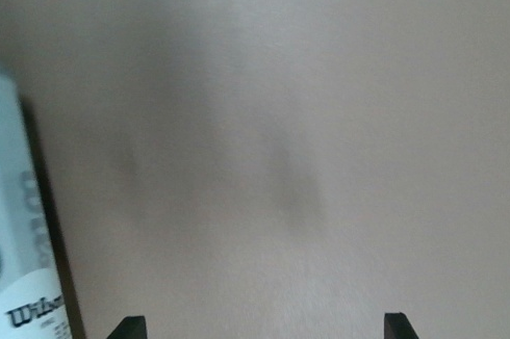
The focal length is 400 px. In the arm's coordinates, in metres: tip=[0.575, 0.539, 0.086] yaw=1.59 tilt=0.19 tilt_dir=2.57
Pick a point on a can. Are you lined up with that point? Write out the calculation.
Can: pixel (14, 329)
Going straight down, the gripper lands at: (259, 276)
Gap right in the image ~ -0.117 m
Gap up in the image ~ -0.010 m
Image right, in the arm's axes = (cos(yaw), sin(yaw)) = (cos(1.59), sin(1.59)) = (-0.019, 1.000)
Image up, in the arm's axes = (-sin(yaw), cos(yaw)) = (-1.000, -0.019)
Move = gap right * image right + gap up * image up = -0.117 * (-0.019, 1.000) + (-0.010) * (-1.000, -0.019) = (0.012, -0.117) m
Goal = tip + move = (0.575, 0.539) + (0.012, -0.117) = (0.587, 0.422) m
Distance to move = sqrt(0.012**2 + (-0.117)**2) = 0.118 m
Lined up (within 0.02 m)? 0.118 >= 0.02, so no
